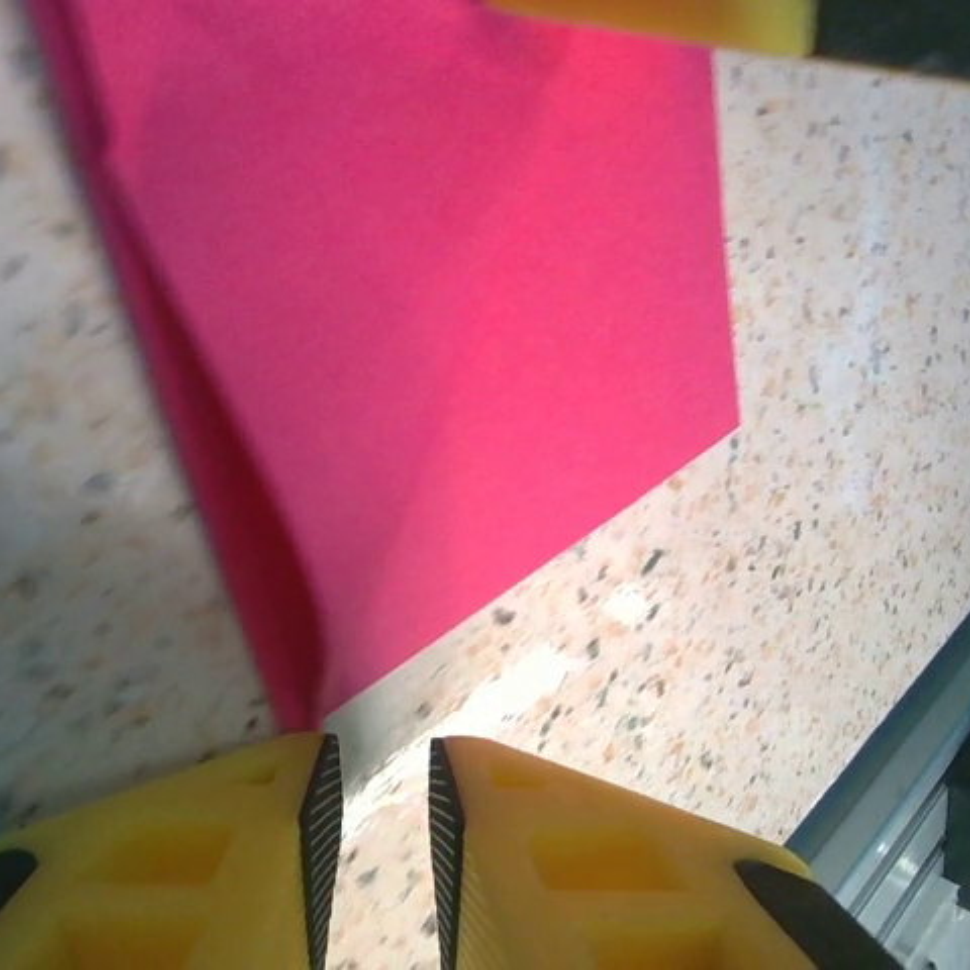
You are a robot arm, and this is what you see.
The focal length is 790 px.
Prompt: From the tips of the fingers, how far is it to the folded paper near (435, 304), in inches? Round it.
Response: 2

